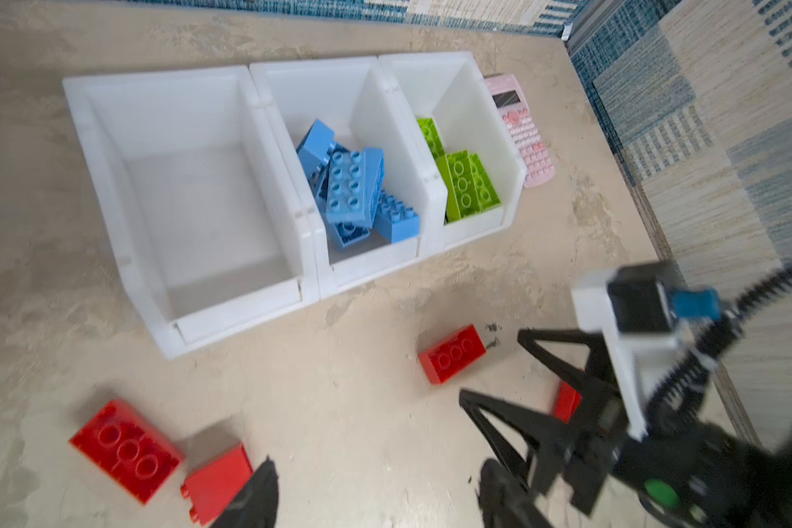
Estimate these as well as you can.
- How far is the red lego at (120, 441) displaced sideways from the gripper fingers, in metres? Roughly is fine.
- Left: 0.18 m.
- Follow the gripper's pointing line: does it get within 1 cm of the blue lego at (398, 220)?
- Nope.
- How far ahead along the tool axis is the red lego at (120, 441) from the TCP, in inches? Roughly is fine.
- Approximately 4 in.
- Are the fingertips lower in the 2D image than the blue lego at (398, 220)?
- Yep.
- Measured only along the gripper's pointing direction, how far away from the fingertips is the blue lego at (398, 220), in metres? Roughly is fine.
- Approximately 0.23 m.
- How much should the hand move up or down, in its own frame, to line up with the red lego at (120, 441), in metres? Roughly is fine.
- Down: 0.10 m.
